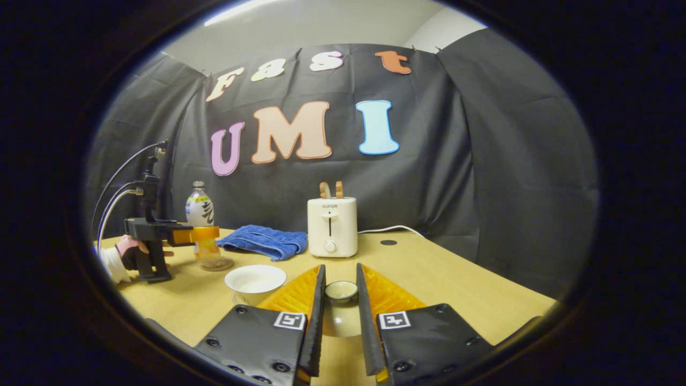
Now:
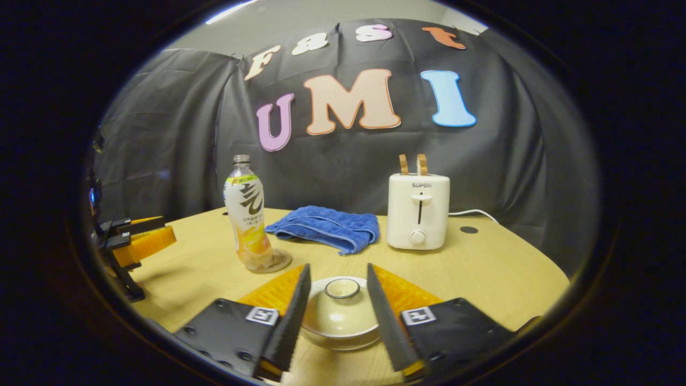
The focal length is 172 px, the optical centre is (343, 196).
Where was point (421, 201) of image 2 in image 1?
[330, 218]
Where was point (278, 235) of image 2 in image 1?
[225, 246]
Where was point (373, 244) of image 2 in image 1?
[299, 254]
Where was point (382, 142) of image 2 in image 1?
[315, 171]
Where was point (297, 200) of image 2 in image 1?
[242, 219]
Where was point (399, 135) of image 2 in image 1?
[329, 164]
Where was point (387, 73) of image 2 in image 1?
[325, 105]
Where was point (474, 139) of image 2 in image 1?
[395, 164]
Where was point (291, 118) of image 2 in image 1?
[240, 146]
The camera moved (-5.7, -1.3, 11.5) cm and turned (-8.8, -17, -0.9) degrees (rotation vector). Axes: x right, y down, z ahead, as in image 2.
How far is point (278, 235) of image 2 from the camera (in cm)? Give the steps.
Same point in image 1: (225, 246)
Lens distortion: too large to triangulate
Estimated depth ~ 42.5 cm
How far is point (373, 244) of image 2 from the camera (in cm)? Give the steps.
Same point in image 1: (299, 254)
Lens distortion: too large to triangulate
Estimated depth ~ 38.9 cm
